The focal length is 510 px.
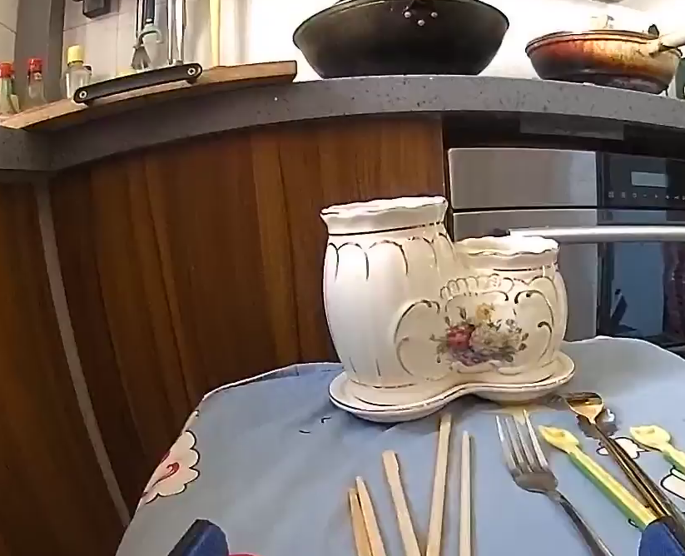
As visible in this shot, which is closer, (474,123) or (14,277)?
(14,277)

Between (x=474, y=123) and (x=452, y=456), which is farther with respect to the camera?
(x=474, y=123)

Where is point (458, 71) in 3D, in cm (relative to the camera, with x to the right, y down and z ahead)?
(17.6, -35.0, 79.3)

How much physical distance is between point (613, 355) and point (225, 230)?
1.388ft

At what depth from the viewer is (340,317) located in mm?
334

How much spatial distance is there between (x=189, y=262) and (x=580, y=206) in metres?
0.479

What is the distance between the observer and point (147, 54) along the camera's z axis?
39.07 inches

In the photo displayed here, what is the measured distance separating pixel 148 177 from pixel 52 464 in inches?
12.72

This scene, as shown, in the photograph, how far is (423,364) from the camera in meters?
0.328

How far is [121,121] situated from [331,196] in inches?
10.02

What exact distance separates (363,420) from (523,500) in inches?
5.43

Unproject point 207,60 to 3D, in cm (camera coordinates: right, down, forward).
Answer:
(-31.0, -49.1, 104.7)

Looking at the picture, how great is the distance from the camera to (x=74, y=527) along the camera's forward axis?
45.8 centimetres

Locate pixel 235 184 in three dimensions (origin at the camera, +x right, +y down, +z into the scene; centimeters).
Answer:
(-12.0, -10.7, 56.0)

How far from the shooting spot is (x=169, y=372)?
0.582m

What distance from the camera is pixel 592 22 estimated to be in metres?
0.890

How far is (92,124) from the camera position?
1.653 ft

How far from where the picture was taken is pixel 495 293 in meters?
0.327

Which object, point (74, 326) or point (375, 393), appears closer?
point (375, 393)

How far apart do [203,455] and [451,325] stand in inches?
7.43

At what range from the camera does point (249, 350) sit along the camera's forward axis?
0.589 metres

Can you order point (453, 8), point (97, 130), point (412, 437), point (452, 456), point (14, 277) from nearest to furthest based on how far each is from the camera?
point (452, 456) < point (412, 437) < point (14, 277) < point (97, 130) < point (453, 8)

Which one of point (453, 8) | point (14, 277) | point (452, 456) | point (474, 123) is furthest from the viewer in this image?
point (453, 8)
